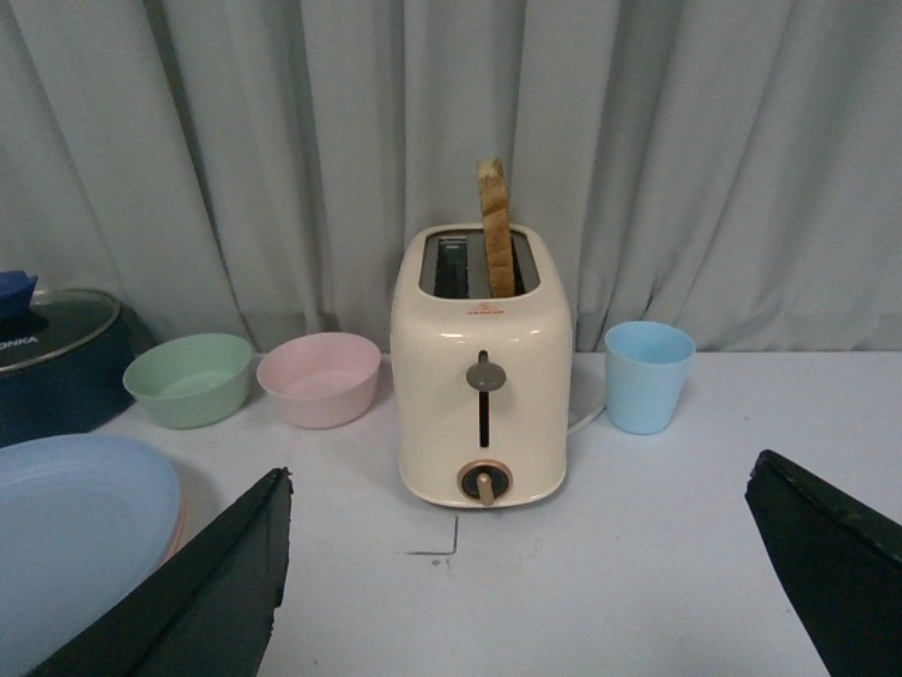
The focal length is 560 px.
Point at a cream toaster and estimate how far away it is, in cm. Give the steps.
Position in the image: (481, 363)
Edge pixels: (392, 366), (570, 366)
Size in pixels = 570 - 392 = 178 px
Actual size ≈ 12.2 cm
Depth = focal length × actual size / size in pixels = 560 × 12.2 / 178 = 38.4 cm
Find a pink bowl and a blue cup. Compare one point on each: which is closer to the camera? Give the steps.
Pink bowl: pixel (317, 377), depth ≈ 59.5 cm
Blue cup: pixel (630, 344), depth ≈ 52.4 cm
Compare the depths: 52.4 < 59.5
Closer: blue cup
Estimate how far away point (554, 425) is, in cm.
39.7
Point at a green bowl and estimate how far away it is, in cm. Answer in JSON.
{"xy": [189, 381], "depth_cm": 59.0}
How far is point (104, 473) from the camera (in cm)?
45.0
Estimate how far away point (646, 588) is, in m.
0.375
